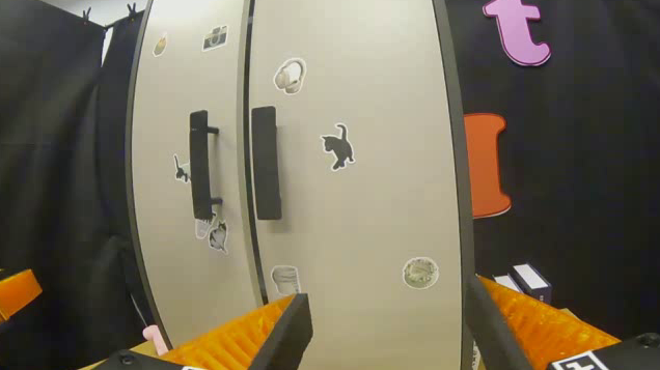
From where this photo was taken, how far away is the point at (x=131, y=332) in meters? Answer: about 1.07 m
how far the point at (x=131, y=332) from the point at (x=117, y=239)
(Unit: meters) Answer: about 0.44 m
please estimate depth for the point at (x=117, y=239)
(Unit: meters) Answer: about 1.17 m
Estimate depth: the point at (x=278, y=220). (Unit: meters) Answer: about 0.44 m
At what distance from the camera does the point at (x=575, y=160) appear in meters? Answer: about 0.76 m
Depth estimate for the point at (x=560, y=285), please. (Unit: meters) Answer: about 0.79 m
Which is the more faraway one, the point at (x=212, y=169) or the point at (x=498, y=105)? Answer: the point at (x=498, y=105)
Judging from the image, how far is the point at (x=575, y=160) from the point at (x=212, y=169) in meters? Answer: about 0.93 m
